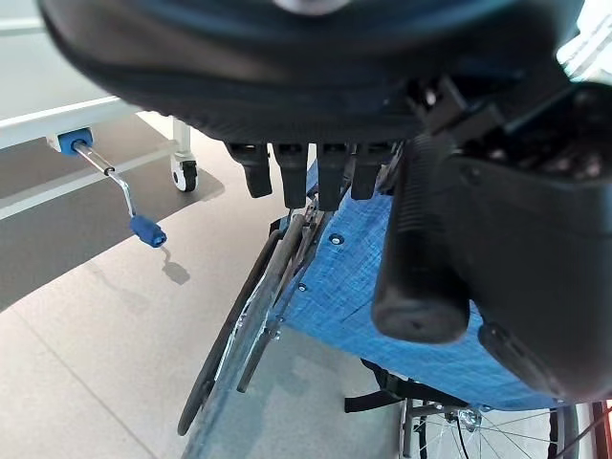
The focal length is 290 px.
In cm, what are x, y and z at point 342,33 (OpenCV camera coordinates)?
(0.3, -3.1, 4.3)

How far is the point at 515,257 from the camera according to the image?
52 millimetres

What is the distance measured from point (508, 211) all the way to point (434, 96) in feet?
0.081

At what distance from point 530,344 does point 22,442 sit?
850 millimetres

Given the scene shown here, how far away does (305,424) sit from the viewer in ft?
2.398

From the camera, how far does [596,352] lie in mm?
55

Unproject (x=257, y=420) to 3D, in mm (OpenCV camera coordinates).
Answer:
(-150, 434, 696)

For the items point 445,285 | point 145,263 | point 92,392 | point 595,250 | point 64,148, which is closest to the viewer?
point 595,250

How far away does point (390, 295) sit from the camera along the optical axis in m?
0.084

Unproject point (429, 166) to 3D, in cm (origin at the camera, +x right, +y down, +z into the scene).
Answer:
(5.1, -3.4, 13.5)

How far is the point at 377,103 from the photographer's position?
0.058 metres

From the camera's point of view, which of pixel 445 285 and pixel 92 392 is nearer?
pixel 445 285

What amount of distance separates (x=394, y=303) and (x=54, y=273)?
0.957 m

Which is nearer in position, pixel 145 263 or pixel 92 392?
pixel 92 392

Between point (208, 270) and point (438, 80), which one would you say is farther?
point (208, 270)

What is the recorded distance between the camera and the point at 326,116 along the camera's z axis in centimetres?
6.3

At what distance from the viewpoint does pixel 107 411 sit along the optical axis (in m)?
0.605

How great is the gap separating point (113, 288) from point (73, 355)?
0.182 meters

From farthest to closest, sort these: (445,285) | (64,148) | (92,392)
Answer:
(92,392) → (64,148) → (445,285)

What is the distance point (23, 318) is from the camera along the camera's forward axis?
0.653 m

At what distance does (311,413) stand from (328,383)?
0.090 m

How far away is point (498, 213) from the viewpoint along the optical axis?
0.168ft

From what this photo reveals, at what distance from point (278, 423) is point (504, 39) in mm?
830
